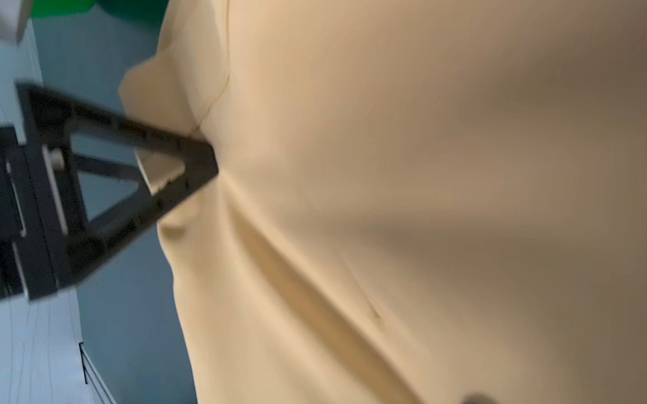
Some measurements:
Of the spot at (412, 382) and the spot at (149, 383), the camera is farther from the spot at (149, 383).
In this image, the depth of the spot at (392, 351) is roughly 13.4 centimeters.
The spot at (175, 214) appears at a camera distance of 18.4 centimeters.
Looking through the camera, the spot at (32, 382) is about 57.9 centimeters away.
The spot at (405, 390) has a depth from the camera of 13.3 centimeters.
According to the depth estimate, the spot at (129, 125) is 13.9 centimeters from the camera.
